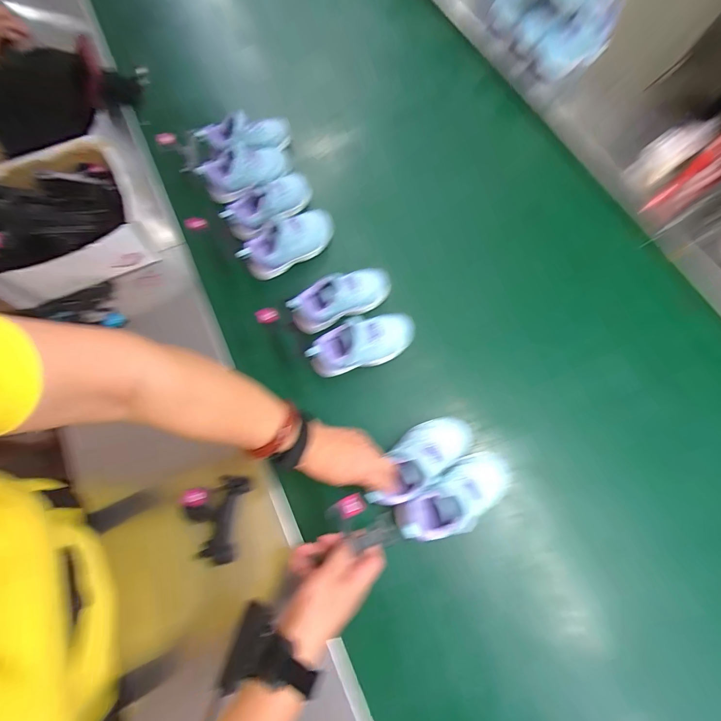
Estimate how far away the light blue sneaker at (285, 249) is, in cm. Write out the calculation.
Opposite edges: (246, 265), (332, 220)
Real size across the line of sight ≈ 16.5 cm
Size in pixels = √((332 − 246)² + (265 − 220)²) = 97 px
Focal length ≈ 340 px
Depth = focal length × real size ÷ size in pixels = 340 × 16.5 ÷ 97 = 57.8 cm
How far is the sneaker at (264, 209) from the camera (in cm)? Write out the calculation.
Opposite edges: (228, 226), (308, 183)
Real size across the line of sight ≈ 16.0 cm
Size in pixels = √((308 − 228)² + (226 − 183)²) = 91 px
Depth = focal length × real size ÷ size in pixels = 340 × 16.0 ÷ 91 = 59.8 cm
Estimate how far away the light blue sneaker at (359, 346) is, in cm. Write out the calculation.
Opposite edges: (305, 356), (415, 328)
Real size across the line of sight ≈ 17.2 cm
Size in pixels = √((415 − 305)² + (356 − 328)²) = 114 px
Depth = focal length × real size ÷ size in pixels = 340 × 17.2 ÷ 114 = 51.3 cm
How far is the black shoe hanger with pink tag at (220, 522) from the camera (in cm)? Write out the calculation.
Opposite edges: (221, 477), (221, 565)
Real size across the line of sight ≈ 11.6 cm
Size in pixels = 565 − 477 = 88 px
Depth = focal length × real size ÷ size in pixels = 340 × 11.6 ÷ 88 = 44.8 cm
